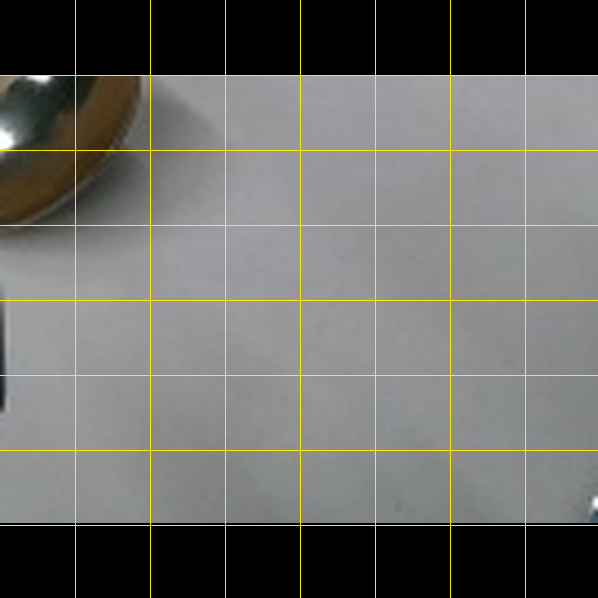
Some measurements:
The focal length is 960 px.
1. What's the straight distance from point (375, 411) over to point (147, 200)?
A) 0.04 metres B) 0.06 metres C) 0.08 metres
B) 0.06 metres
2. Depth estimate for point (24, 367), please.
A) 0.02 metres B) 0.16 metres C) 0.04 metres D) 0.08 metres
B) 0.16 metres
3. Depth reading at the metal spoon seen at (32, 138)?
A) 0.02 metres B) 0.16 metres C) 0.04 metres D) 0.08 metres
B) 0.16 metres
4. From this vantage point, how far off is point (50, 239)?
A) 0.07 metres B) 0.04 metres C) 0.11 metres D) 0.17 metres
D) 0.17 metres
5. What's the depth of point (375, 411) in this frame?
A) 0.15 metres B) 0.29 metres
A) 0.15 metres
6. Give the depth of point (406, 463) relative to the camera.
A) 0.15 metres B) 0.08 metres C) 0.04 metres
A) 0.15 metres
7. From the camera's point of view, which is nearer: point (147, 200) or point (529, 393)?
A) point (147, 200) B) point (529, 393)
B) point (529, 393)
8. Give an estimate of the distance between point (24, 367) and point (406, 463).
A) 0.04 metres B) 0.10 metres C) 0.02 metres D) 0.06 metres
D) 0.06 metres
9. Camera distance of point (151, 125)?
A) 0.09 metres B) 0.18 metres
B) 0.18 metres
